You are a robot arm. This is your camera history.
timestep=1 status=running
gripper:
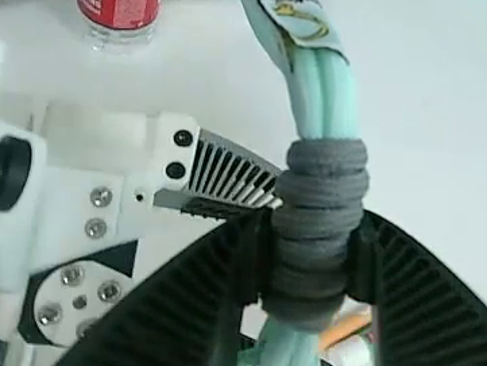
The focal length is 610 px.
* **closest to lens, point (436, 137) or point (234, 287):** point (234, 287)
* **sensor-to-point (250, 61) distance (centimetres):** 53.1
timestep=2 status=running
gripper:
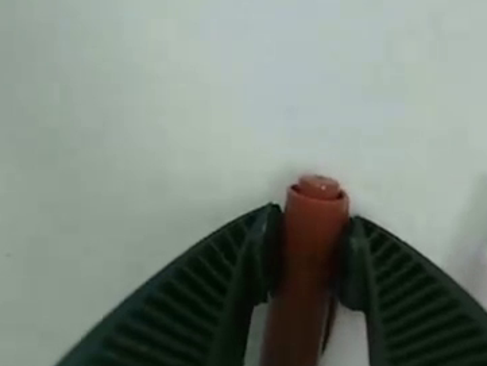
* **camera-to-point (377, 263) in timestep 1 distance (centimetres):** 11.7
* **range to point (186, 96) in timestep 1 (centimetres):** 49.6
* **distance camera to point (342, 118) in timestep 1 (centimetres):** 13.1
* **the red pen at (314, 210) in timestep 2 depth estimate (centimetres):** 12.7
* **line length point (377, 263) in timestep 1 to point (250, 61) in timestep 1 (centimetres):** 43.2
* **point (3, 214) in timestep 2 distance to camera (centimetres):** 15.6
